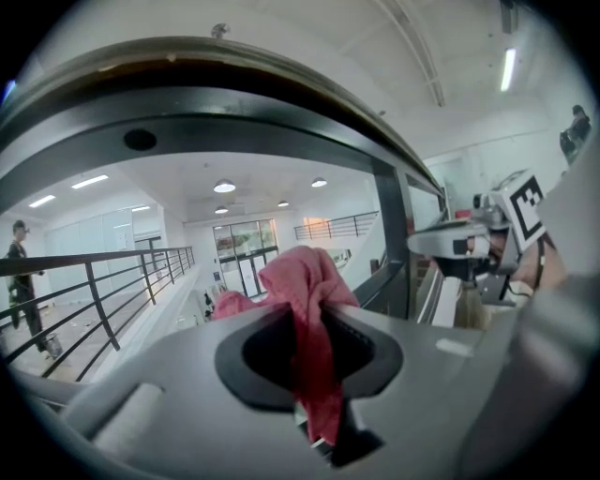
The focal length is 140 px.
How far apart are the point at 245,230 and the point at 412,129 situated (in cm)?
755.6

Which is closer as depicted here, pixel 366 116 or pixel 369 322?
pixel 369 322

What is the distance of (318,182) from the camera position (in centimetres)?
431.7

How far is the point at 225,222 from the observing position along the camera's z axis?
6295 mm

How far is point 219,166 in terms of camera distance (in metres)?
3.174

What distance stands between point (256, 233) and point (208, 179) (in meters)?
4.136

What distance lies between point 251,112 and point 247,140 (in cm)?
1.8

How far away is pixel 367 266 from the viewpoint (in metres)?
2.632

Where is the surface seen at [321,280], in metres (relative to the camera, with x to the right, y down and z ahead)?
(0.016, 0.039, 0.111)

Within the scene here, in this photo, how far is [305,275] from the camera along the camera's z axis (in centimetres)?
10.6

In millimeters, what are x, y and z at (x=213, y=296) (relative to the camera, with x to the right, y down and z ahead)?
(-3982, 2872, 5470)

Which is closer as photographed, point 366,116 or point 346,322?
point 346,322

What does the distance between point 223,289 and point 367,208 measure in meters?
7.049

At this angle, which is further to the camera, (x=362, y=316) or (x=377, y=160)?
(x=377, y=160)

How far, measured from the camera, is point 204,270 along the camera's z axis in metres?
5.411

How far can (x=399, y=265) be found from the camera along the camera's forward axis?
18.8 centimetres

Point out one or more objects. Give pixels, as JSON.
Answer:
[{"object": "cloth", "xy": [306, 285]}, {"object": "handrail", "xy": [187, 102]}]

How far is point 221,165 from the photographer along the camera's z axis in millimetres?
3172
